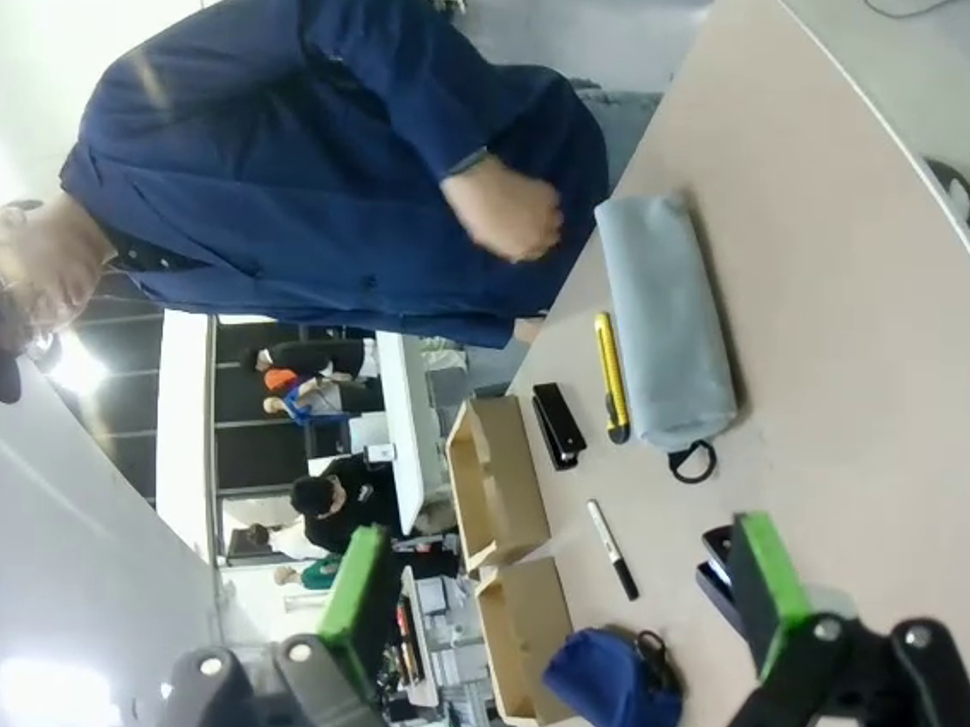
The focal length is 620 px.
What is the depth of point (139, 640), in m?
3.07
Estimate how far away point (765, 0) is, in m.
0.39
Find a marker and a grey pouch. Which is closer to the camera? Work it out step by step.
Marker: at (593, 506), depth ≈ 73.7 cm
Grey pouch: at (682, 402), depth ≈ 45.5 cm
Compare the depths: 45.5 < 73.7
Closer to the camera: grey pouch
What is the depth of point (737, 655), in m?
0.48
